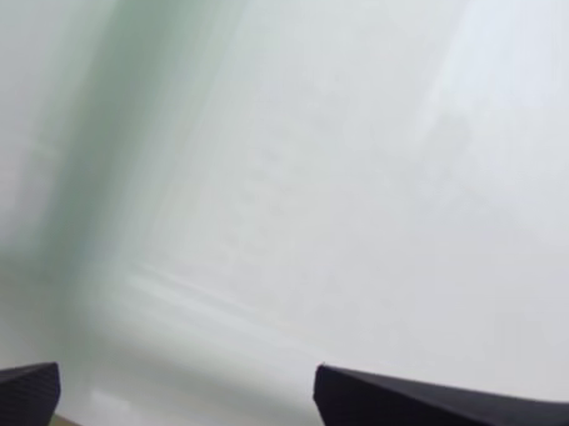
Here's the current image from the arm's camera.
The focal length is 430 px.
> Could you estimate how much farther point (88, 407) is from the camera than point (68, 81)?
163 millimeters.
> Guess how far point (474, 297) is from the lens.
550 millimeters.
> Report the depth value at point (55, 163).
431 millimeters.
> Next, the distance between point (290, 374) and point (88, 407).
319 millimeters.
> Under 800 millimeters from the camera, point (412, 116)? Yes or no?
Yes.
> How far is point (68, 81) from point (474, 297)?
570 millimeters.
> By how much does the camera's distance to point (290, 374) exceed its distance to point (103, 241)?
98 millimeters.
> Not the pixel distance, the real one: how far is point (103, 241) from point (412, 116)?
381 millimeters.
